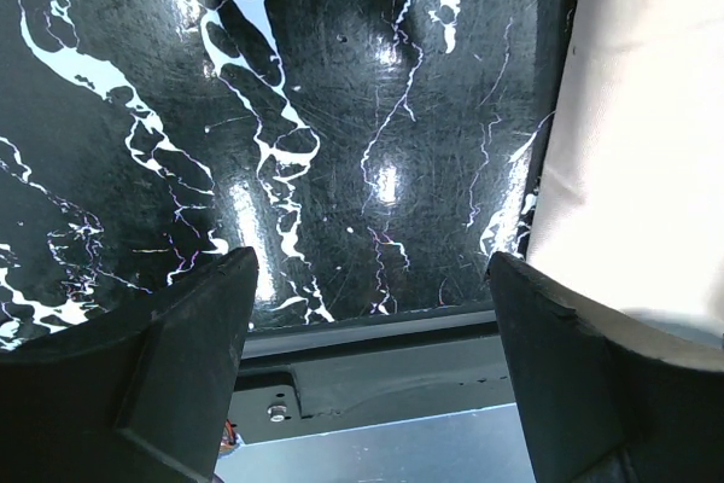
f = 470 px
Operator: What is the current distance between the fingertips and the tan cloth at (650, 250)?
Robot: 204mm
